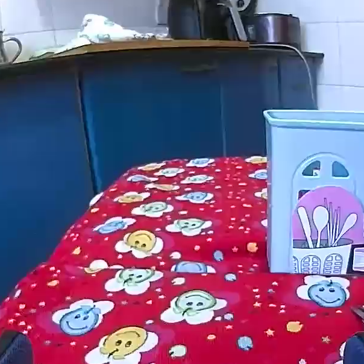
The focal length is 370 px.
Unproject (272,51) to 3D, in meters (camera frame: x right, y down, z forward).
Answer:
(0.316, -0.473, 1.253)

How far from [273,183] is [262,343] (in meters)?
0.108

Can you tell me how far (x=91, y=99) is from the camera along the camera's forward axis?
29.23 inches

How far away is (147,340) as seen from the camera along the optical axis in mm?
195

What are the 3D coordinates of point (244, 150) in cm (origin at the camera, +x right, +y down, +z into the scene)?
(20.2, -10.5, 120.3)

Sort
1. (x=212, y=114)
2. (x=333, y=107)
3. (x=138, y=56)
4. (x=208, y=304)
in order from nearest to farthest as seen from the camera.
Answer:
(x=208, y=304) → (x=138, y=56) → (x=212, y=114) → (x=333, y=107)

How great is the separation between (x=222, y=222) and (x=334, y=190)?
13.7cm

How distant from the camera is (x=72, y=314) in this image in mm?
227

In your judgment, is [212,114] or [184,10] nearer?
[212,114]

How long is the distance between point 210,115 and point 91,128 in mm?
404

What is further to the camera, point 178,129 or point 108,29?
point 178,129

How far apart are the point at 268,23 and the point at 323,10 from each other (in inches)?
11.92

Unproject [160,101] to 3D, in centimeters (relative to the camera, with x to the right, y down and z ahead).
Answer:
(-5.2, -19.6, 89.1)

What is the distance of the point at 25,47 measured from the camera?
3.590 feet

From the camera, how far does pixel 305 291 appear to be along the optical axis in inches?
8.87

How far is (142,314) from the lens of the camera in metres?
0.222

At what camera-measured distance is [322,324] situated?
0.190 metres

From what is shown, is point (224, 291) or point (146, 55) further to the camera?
point (146, 55)

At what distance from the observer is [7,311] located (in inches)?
9.04

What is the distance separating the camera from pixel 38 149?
668 millimetres

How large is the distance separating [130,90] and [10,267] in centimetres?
45.5

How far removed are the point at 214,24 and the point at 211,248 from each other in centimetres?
116.5

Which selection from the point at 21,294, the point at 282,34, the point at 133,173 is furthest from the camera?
the point at 282,34
